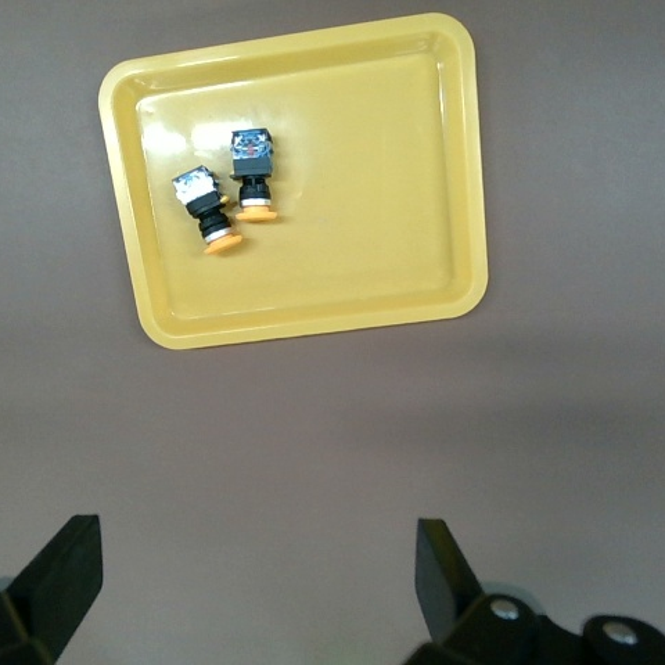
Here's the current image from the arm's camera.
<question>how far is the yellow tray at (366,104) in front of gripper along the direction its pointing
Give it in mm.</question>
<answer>I'd say 360 mm.</answer>
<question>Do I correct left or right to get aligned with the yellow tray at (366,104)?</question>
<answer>Right, as far as I can tell.</answer>
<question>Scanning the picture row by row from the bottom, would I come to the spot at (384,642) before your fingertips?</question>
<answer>Yes.</answer>
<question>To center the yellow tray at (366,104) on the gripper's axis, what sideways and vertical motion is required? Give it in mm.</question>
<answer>Move the gripper 76 mm to the right and 233 mm up.</answer>
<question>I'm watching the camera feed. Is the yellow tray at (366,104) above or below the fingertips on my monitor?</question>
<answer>In the frame, the yellow tray at (366,104) is above the fingertips.</answer>
